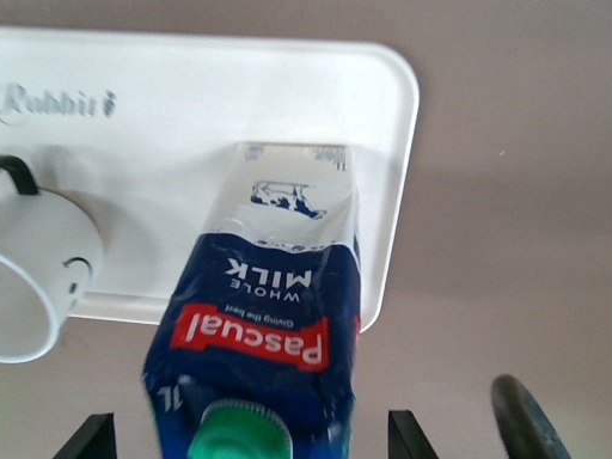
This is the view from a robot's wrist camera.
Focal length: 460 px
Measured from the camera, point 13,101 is 30.0 centimetres away.
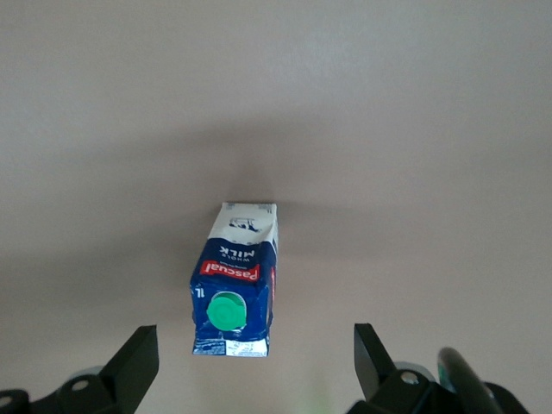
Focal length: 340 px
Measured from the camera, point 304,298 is 51.6 centimetres away.
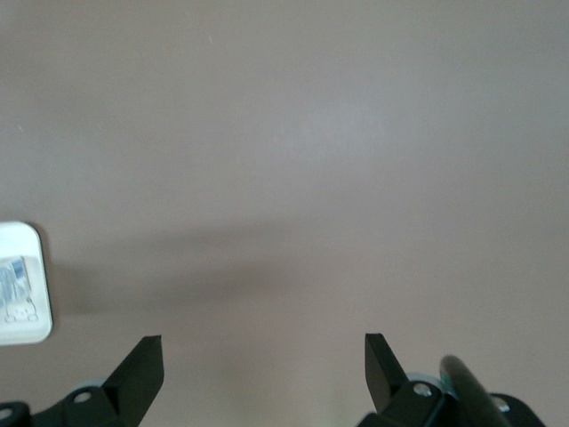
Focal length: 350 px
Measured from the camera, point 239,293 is 62.0 centimetres away.
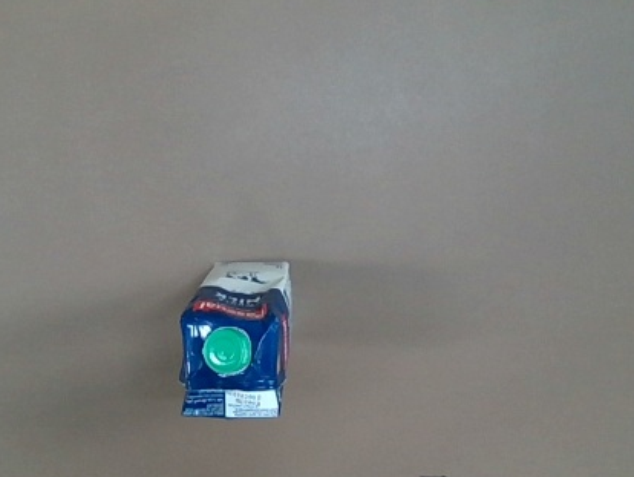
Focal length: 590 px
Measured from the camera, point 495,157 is 59.6 centimetres away.
